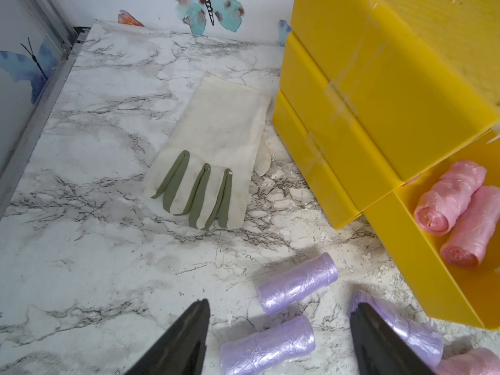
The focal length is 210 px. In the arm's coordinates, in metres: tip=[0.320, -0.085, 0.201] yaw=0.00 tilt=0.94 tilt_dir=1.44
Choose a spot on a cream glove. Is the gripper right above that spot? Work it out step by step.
Cream glove: pixel (215, 142)
Going straight down, the gripper lands at: (250, 305)
Error right in the image ≈ -0.070 m
Error up in the image ≈ 0.217 m
Image right, in the arm's axes = (cos(yaw), sin(yaw)) = (cos(0.00), sin(0.00)) = (1.000, 0.000)
Image up, in the arm's axes = (-sin(yaw), cos(yaw)) = (0.000, 1.000)
Move = error right · image right + error up · image up = -0.070 · (1.000, 0.000) + 0.217 · (0.000, 1.000) = (-0.070, 0.217) m
New position = tip + move = (0.320, -0.085) + (-0.070, 0.217) = (0.250, 0.132) m
Distance to move = √((-0.070)² + 0.217²) = 0.228 m
Lined up (within 0.02 m)? 0.228 ≥ 0.02, so no
